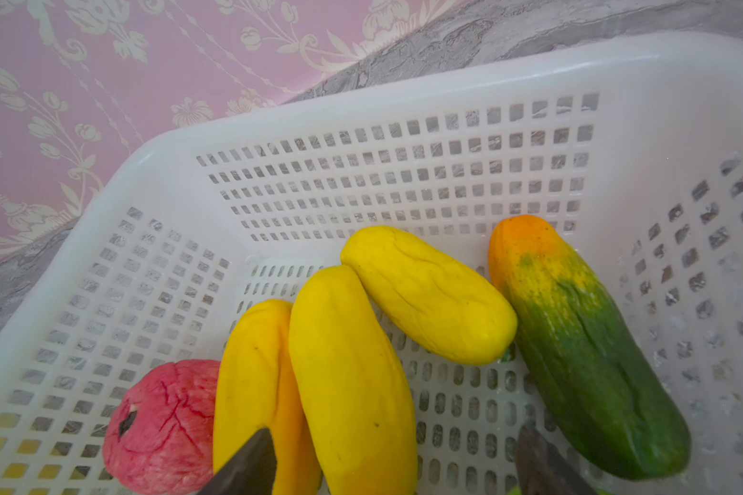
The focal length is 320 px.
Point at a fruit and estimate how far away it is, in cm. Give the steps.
Pixel: (353, 379)
Edges: (302, 406), (405, 376)
Size in pixels = sqrt((405 - 302)**2 + (406 - 376)**2) = 107 px
Actual size ~ 5.0 cm
Distance from the camera = focal length * actual size / size in pixels = 320 * 5.0 / 107 = 15.0 cm
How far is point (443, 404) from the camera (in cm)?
19.0
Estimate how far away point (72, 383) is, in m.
0.196
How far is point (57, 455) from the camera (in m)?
0.185
